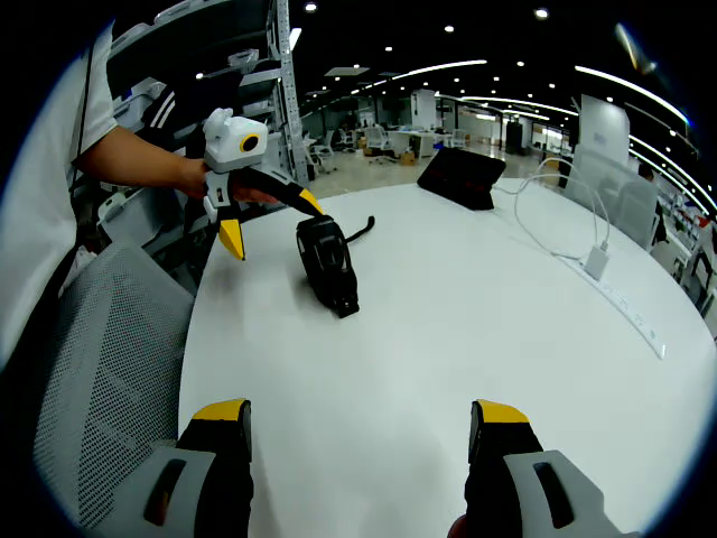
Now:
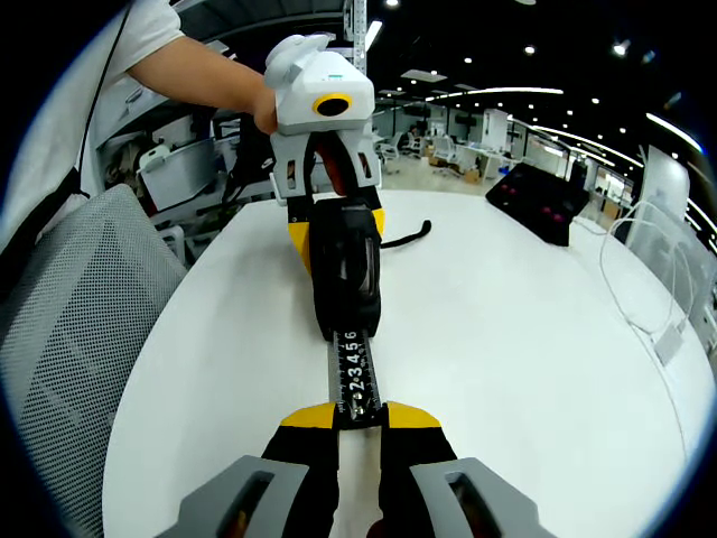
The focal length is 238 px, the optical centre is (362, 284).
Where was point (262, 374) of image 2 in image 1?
[289, 345]
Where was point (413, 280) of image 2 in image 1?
[370, 263]
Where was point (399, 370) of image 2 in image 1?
[374, 318]
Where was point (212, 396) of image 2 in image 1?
[258, 370]
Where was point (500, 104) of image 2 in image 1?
[425, 84]
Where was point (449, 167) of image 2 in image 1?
[384, 154]
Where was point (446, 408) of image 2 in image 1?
[410, 332]
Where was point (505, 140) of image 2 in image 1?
[436, 117]
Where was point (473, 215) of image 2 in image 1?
[408, 202]
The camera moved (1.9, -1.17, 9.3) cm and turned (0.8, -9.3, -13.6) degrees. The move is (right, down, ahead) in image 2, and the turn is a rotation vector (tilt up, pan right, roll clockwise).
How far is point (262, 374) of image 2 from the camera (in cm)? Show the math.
Match in image 1: (289, 345)
Lens distortion: too large to triangulate
Depth ~ 14.5 cm
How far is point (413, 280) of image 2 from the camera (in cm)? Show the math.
Match in image 1: (370, 263)
Lens distortion: small
Without the rotation = (370, 263) rotated by (-0.8, 9.3, 13.6) degrees = (413, 273)
Parallax in y = 273 - 280 = -7 px, too small to triangulate
Depth ~ 22.9 cm
